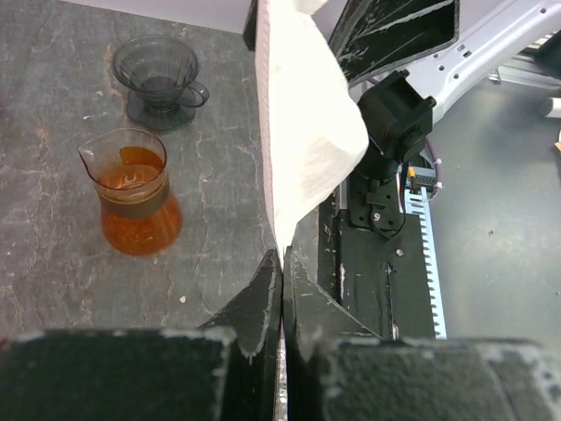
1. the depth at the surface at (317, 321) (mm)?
It's 81 mm away.
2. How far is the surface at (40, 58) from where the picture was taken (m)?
0.578 m, roughly.
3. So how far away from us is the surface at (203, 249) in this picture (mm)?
Roughly 474 mm.
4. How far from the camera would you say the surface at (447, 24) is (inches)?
About 7.9 in.
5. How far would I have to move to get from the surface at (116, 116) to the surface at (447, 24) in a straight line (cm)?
They're about 46.5 cm apart.
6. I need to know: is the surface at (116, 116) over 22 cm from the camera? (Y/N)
Y
